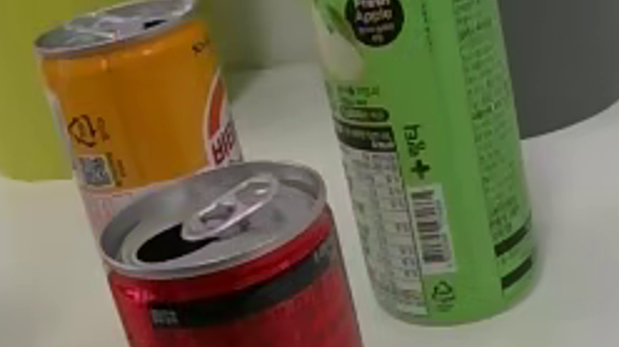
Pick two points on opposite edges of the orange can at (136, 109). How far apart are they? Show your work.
Actual size ≈ 5.1 cm
Edge pixels: (63, 134), (224, 79)
Size in pixels = √((224 - 63)² + (134 - 79)²) = 170 px
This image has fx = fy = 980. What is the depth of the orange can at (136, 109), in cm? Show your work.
Depth = focal length · actual size / size in pixels = 980 · 5.1 / 170 = 29.4 cm
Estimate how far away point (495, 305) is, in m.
0.344
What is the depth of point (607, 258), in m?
0.365
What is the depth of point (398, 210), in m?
0.334
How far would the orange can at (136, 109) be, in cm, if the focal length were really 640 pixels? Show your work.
Depth = focal length · actual size / size in pixels = 640 · 5.1 / 170 = 19.2 cm
